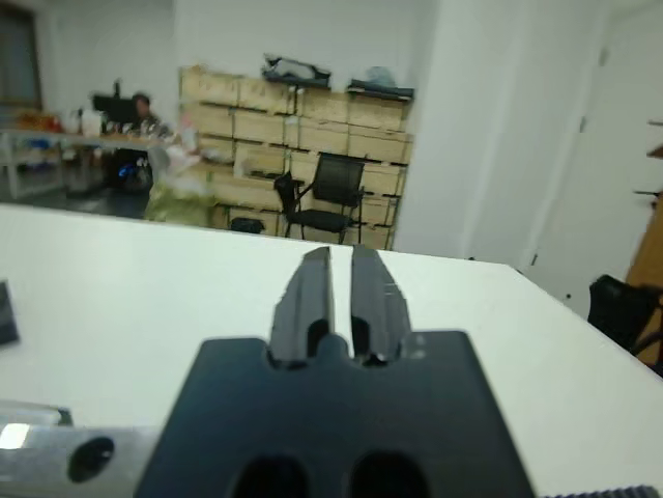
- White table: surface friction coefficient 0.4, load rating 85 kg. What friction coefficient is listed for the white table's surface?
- 0.4
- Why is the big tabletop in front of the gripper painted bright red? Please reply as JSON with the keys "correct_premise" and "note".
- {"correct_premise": false, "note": "The tabletop is white, not red."}
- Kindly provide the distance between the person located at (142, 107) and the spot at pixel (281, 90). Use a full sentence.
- distance from the person located at (142, 107) to the spot at pixel (281, 90) is roughly 1.75 metres
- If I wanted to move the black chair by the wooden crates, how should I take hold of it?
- Hold it firmly by the backrest and an armrest, and lift it clear of the things around it.
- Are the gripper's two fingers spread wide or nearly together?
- Nearly together
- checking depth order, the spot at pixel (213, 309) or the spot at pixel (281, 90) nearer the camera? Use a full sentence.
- In the depth comparison of the spot at pixel (213, 309) and the spot at pixel (281, 90), the closer one is the spot at pixel (213, 309).
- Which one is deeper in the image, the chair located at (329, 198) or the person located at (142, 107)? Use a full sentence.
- Of the person located at (142, 107) and the chair located at (329, 198), the one sitting further away is the person.
